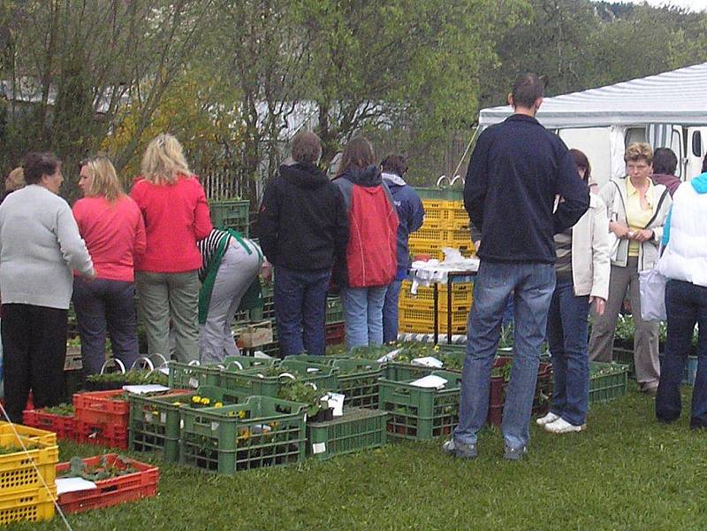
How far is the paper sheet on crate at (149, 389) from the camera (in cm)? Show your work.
Edge pixels: (123, 390), (169, 388)
Actual size: about 26.5 cm
Size in pixels = sqrt((169 - 123)^2 + (390 - 388)^2) = 46 px
Focal length: about 1170 px
Depth = focal length * actual size / size in pixels = 1170 * 26.5 / 46 = 674.0 cm
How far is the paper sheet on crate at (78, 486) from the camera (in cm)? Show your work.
Edge pixels: (56, 487), (95, 483)
Actual size: about 17.6 cm
Size in pixels = sqrt((95 - 56)^2 + (487 - 483)^2) = 39 px
Depth = focal length * actual size / size in pixels = 1170 * 17.6 / 39 = 528.0 cm
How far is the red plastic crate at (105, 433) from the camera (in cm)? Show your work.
Edge pixels: (75, 432), (128, 438)
Actual size: about 30.4 cm
Size in pixels = sqrt((128 - 75)^2 + (438 - 432)^2) = 53 px
Depth = focal length * actual size / size in pixels = 1170 * 30.4 / 53 = 671.1 cm
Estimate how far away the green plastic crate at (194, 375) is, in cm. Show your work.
Edge pixels: (168, 375), (220, 376)
Actual size: about 32.1 cm
Size in pixels = sqrt((220 - 168)^2 + (376 - 375)^2) = 52 px
Depth = focal length * actual size / size in pixels = 1170 * 32.1 / 52 = 722.2 cm
